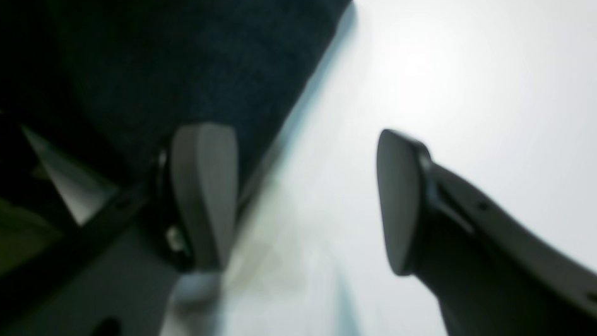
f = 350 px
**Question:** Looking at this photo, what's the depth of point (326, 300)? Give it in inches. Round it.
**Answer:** 6 inches

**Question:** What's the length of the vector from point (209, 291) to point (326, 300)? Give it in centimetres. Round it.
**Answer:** 6 centimetres

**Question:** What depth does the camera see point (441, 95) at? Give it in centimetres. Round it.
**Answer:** 17 centimetres

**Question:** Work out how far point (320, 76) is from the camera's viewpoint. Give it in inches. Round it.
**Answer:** 8 inches

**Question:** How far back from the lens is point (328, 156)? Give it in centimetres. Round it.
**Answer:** 18 centimetres

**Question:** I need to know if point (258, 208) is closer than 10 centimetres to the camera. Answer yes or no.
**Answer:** No

